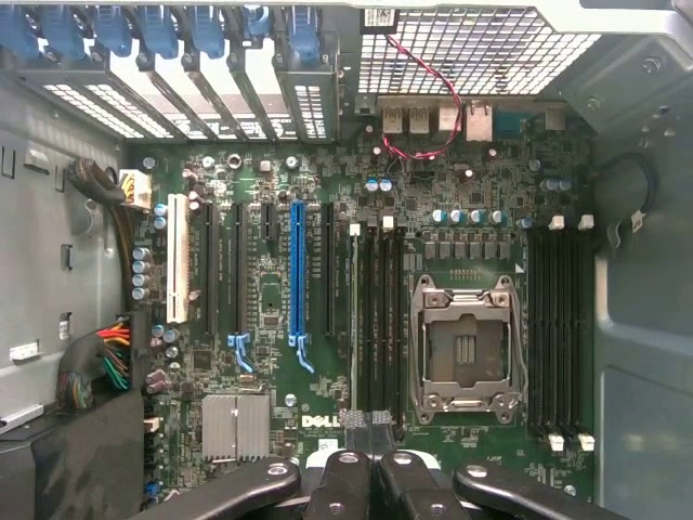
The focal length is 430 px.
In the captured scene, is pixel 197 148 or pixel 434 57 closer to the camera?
pixel 434 57

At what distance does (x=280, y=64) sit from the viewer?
0.192m

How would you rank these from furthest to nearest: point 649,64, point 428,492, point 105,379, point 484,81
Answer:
point 105,379 > point 484,81 > point 649,64 > point 428,492

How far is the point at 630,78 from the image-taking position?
0.205 m

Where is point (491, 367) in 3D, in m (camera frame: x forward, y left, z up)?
(0.298, -0.102, -0.072)

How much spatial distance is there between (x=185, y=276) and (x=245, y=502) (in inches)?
9.49

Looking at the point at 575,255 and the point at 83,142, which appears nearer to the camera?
the point at 83,142

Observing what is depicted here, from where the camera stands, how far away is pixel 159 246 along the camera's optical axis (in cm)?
29.9

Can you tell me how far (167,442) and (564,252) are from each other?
0.310 metres

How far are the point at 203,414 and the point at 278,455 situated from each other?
60mm

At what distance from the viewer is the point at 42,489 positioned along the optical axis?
18.5cm

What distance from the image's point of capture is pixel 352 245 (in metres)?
0.299

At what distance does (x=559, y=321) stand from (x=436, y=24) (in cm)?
21.4

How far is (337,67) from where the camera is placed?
0.651 ft

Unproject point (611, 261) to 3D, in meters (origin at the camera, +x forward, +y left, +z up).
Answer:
(0.289, -0.182, 0.002)

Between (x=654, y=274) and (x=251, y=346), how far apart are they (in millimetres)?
258

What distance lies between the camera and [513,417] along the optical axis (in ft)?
0.984

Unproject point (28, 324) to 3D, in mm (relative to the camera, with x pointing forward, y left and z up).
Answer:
(212, 159, -30)

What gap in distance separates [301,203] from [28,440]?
193mm

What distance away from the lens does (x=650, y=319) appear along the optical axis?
252mm

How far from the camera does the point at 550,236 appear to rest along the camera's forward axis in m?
0.298

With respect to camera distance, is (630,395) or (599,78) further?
(630,395)

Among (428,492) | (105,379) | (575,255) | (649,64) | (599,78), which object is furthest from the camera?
(575,255)
